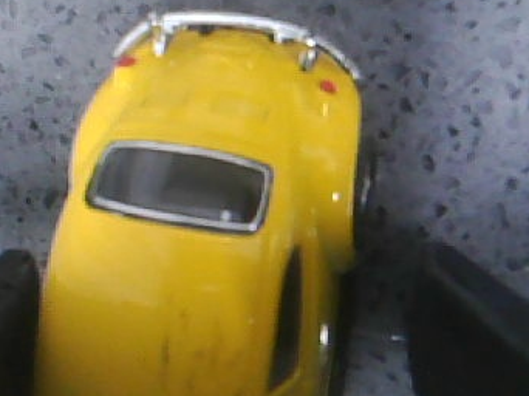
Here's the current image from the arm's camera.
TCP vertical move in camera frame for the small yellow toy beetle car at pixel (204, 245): up
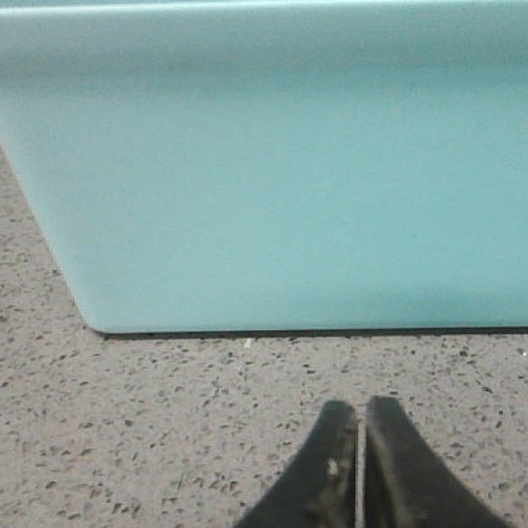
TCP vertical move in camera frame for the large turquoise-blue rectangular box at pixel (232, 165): up
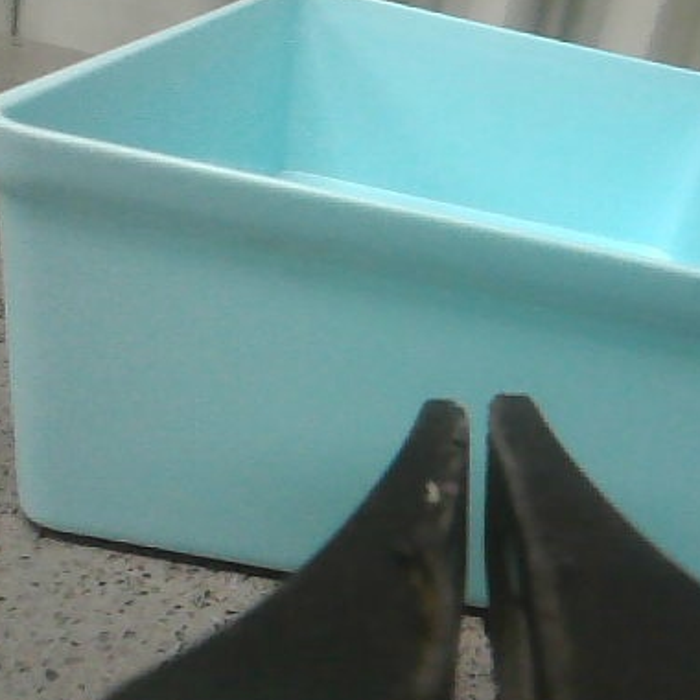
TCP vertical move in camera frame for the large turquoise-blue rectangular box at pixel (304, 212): up
